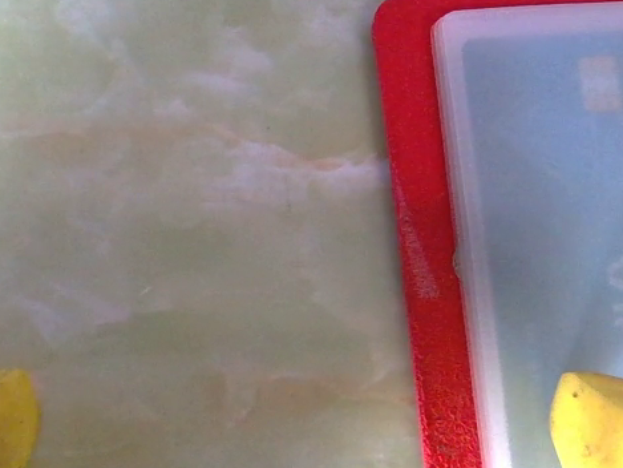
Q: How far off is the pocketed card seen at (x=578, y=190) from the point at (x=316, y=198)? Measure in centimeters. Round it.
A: 5
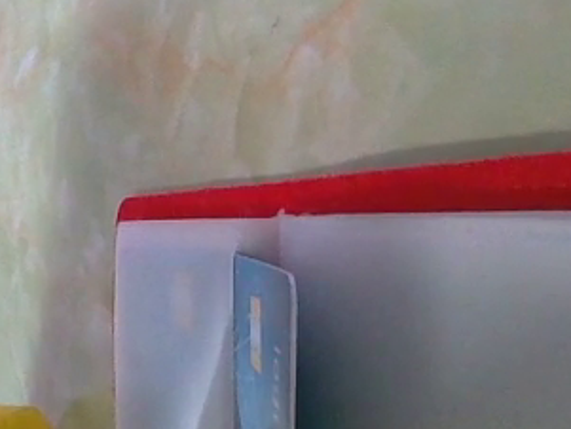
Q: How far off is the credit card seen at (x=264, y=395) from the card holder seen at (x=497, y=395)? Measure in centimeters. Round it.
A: 5
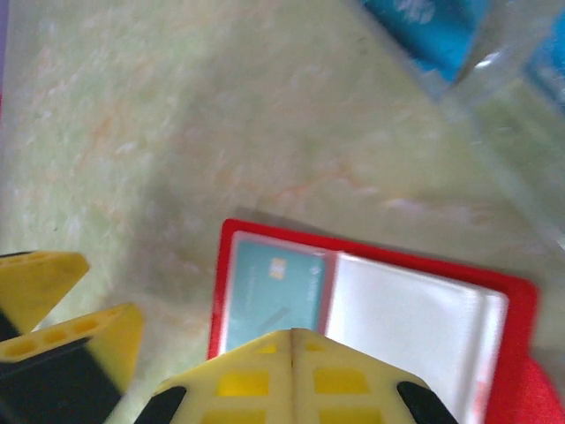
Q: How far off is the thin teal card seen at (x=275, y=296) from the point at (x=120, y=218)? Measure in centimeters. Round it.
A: 17
